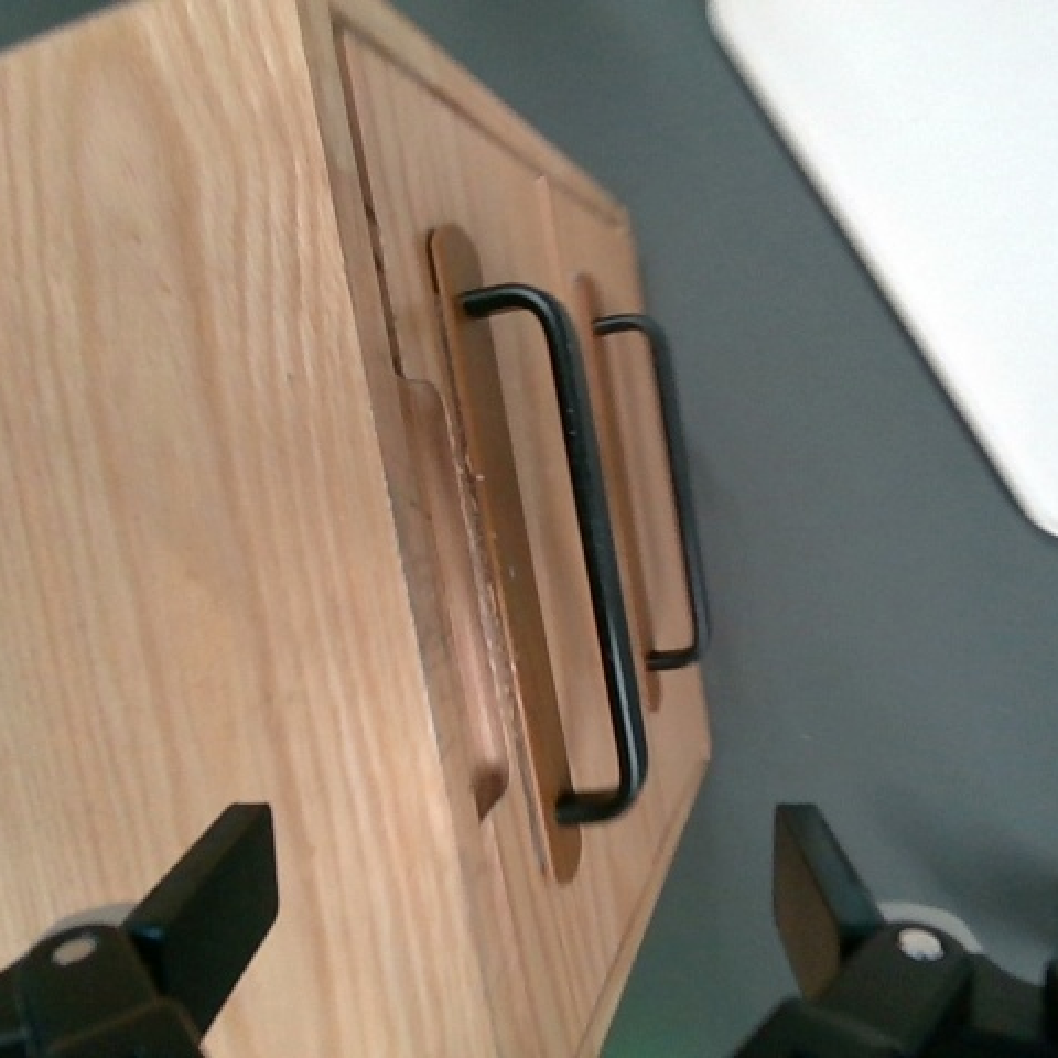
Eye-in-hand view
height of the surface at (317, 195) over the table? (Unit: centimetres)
Its height is 33.9cm.
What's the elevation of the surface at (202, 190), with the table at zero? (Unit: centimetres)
Its height is 33.7cm.
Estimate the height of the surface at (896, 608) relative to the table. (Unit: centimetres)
It's 0.0cm up.
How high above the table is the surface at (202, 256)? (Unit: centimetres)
Its height is 33.7cm.
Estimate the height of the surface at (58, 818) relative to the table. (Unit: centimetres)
It's 33.8cm up.
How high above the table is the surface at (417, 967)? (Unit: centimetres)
Its height is 34.4cm.
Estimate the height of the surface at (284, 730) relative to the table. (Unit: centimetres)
Its height is 34.0cm.
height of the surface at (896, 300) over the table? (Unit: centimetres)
It's 0.0cm up.
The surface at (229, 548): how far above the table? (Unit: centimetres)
It's 33.8cm up.
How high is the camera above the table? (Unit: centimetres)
It's 52.0cm up.
